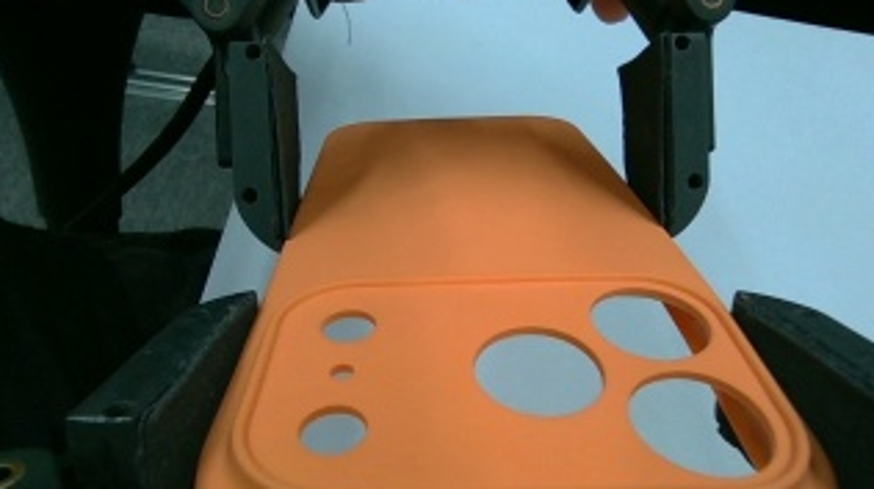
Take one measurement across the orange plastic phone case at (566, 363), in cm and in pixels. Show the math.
True span ≈ 6.7 cm
Edge pixels: (235, 374), (757, 357)
Span in pixels = √((757 - 235)² + (374 - 357)²) = 522 px
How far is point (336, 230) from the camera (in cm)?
10.6
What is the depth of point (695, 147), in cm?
12.0
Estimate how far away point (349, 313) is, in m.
0.087
